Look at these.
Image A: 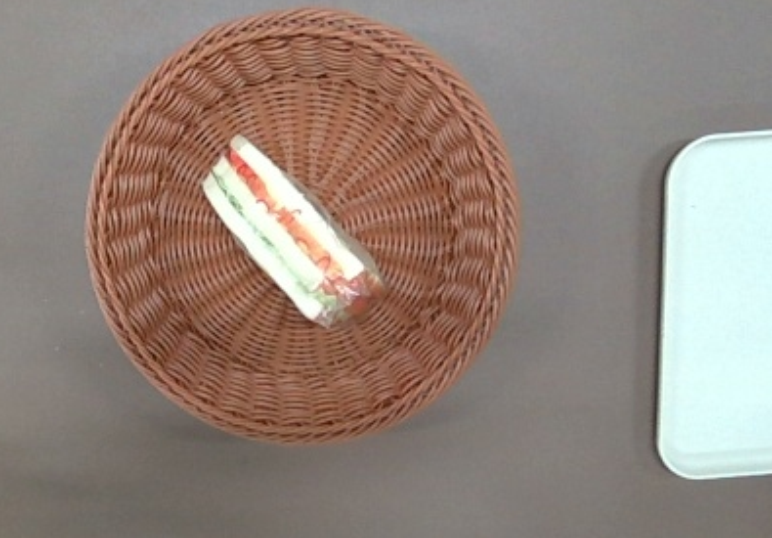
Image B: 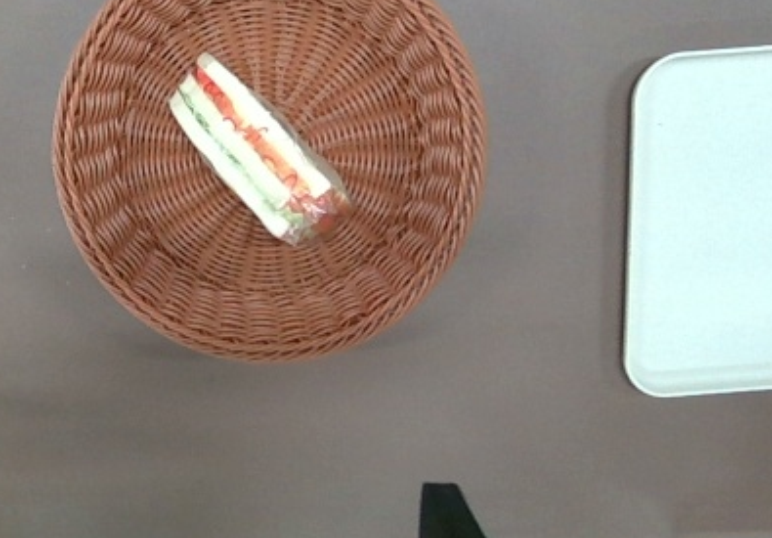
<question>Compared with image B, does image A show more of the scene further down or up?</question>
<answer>Up</answer>
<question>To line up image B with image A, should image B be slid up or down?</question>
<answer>Down</answer>
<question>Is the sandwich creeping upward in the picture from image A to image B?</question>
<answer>Yes</answer>
